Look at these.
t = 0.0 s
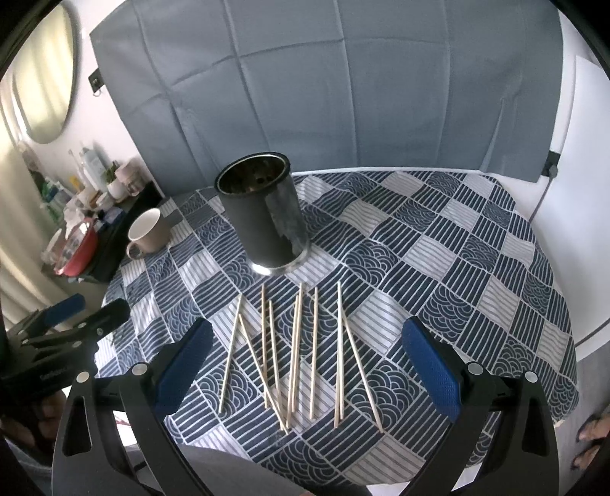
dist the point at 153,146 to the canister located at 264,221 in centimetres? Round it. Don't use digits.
forty-eight centimetres
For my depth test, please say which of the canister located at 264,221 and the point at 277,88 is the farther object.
the point at 277,88
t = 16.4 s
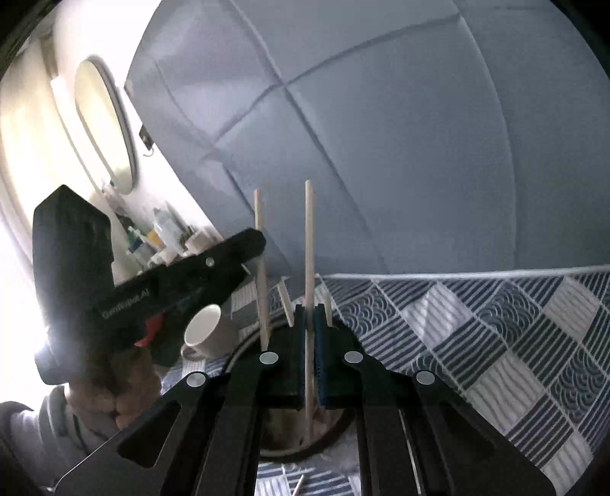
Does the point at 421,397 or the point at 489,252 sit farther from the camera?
the point at 489,252
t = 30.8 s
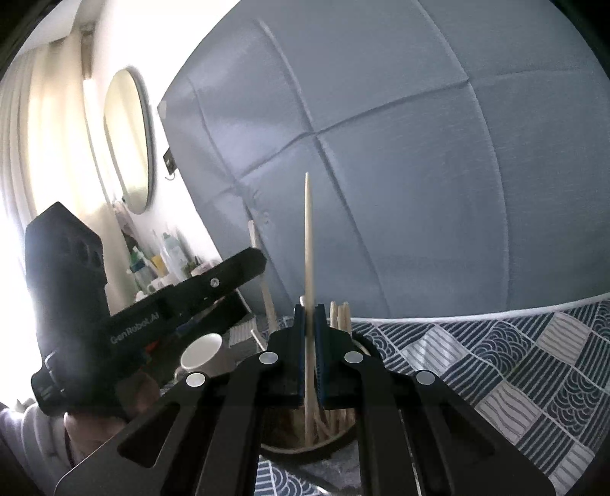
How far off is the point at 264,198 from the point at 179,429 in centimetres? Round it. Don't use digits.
thirty-seven centimetres
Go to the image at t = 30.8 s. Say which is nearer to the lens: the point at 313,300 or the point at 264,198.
the point at 313,300
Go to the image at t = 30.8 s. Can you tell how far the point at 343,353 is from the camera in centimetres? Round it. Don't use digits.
eight centimetres
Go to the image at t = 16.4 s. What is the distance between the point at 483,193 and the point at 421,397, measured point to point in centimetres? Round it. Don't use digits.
twenty-three centimetres
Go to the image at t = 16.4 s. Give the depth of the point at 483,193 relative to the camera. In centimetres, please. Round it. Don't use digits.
nineteen centimetres
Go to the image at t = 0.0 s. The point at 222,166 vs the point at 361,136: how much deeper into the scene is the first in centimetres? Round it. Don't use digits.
nine centimetres
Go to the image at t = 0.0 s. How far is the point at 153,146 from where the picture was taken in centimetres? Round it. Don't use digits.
fifty centimetres
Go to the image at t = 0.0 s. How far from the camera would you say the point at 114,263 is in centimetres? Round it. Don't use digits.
forty-six centimetres
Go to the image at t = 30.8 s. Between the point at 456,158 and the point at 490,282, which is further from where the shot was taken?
the point at 490,282
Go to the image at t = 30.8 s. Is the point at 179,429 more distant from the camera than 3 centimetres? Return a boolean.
true
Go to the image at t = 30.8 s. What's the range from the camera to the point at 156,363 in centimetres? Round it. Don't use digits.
forty-two centimetres
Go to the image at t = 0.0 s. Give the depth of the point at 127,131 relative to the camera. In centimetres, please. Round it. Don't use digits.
forty-five centimetres
